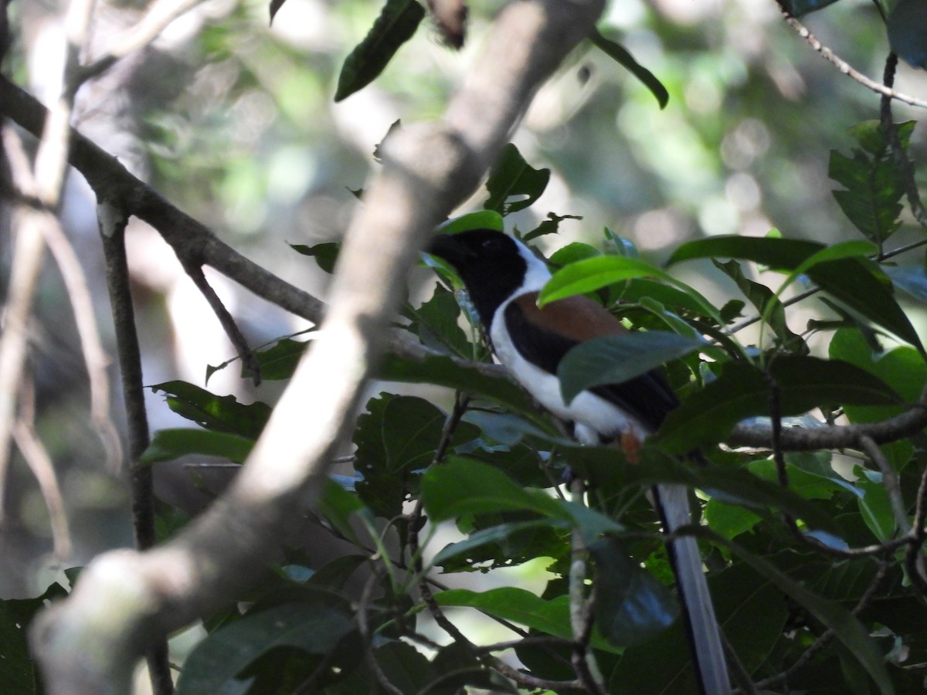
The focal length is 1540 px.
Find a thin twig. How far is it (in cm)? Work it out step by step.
Position in the image: (87, 340)
Edge pixels: (54, 218), (117, 472)
Size in the image = √((117 − 54)² + (472 − 218)²) = 262 px
Physical size ≈ 13.0 cm
Depth = focal length × physical size ÷ size in the image = 1540 × 13.0 ÷ 262 = 76.4 cm
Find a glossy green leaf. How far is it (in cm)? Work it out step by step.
Position in the image: (691, 477)
Edge pixels: (561, 453), (833, 520)
Size in the image = √((833 − 561)² + (520 − 453)²) = 280 px
Physical size ≈ 12.0 cm
Depth = focal length × physical size ÷ size in the image = 1540 × 12.0 ÷ 280 = 66.0 cm
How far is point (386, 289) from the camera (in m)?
0.565
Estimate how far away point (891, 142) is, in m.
0.871
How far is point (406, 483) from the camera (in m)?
0.843
